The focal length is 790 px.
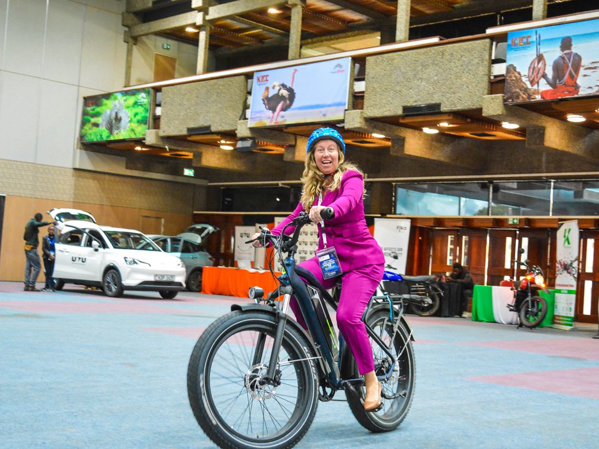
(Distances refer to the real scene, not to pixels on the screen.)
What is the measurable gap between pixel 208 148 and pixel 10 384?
2081cm

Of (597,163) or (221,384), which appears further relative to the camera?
(597,163)

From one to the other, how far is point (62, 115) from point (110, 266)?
9813 millimetres

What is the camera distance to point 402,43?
1875 cm

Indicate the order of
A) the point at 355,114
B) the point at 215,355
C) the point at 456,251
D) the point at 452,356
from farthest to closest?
1. the point at 456,251
2. the point at 355,114
3. the point at 452,356
4. the point at 215,355

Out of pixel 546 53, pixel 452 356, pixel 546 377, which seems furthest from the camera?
pixel 546 53

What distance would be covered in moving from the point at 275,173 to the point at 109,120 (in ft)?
19.6

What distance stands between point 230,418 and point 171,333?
6613 mm

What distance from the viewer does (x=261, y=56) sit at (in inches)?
1161

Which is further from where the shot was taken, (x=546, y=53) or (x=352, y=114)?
(x=352, y=114)

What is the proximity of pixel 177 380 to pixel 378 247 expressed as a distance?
2.49m

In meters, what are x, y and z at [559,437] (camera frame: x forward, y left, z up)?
(4.97, -1.62, -1.32)

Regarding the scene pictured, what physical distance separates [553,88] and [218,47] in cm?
1744

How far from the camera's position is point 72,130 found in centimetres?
2739

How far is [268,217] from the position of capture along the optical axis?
28176mm

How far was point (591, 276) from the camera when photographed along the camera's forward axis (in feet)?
66.6

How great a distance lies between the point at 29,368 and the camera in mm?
6574

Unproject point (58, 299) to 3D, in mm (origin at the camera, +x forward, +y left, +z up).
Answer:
(16649, 5065, -1574)

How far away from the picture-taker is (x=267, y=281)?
20.9 m

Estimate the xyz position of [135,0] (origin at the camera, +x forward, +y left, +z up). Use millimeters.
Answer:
(28274, 5875, 8019)

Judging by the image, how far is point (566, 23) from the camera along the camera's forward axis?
50.9ft

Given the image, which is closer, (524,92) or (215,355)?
(215,355)

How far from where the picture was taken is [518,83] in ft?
52.2
